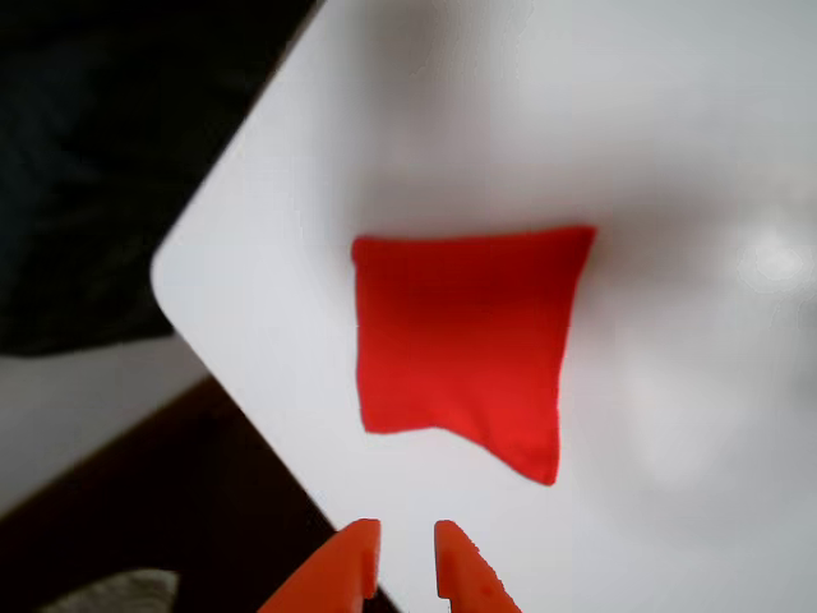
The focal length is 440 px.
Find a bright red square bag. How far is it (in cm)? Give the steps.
Pixel: (465, 344)
Edges: (357, 322), (563, 355)
Size in the image = √((563 − 357)² + (355 − 322)²) = 209 px
True size ≈ 10.7 cm
Distance from the camera = focal length × true size / size in the image = 440 × 10.7 / 209 = 22.5 cm
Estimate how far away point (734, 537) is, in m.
0.214
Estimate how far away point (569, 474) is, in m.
0.234
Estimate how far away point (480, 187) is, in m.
0.198
